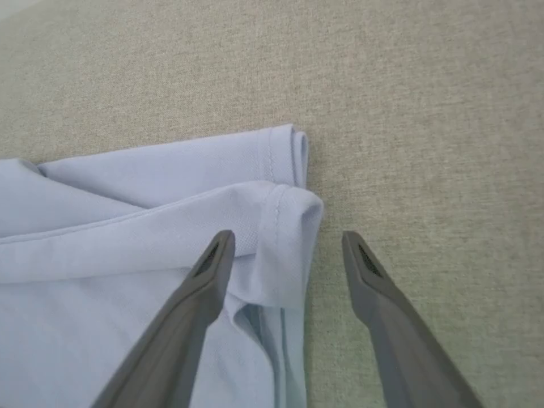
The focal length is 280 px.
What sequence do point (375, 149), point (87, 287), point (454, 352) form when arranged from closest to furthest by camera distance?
point (454, 352), point (375, 149), point (87, 287)

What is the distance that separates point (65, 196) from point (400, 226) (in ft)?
0.616

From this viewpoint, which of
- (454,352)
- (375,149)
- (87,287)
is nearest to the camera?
(454,352)

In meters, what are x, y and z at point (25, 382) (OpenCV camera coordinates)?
(-0.152, 0.110, 0.171)

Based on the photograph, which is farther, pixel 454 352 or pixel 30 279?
pixel 30 279

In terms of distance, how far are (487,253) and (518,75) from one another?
0.282ft

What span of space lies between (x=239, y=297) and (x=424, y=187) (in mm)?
96

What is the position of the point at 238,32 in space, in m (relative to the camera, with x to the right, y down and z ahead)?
(-0.022, -0.114, 0.185)

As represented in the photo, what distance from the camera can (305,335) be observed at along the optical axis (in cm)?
12.8

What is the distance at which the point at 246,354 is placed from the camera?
0.424 feet

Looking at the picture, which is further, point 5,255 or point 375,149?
point 5,255

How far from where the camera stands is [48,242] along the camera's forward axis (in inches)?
6.50

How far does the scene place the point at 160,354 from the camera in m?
0.062

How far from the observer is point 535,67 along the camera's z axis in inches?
4.64

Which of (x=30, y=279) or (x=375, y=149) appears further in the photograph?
(x=30, y=279)

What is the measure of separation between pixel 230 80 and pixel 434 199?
13.5cm

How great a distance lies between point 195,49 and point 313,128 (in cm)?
11.1

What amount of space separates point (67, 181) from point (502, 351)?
24.6cm

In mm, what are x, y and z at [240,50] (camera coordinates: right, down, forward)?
(-20, -98, 178)

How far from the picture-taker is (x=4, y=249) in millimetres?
174

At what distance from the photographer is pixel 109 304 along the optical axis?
160 millimetres

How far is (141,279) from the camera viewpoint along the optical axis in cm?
15.6

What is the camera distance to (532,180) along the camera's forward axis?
108 mm
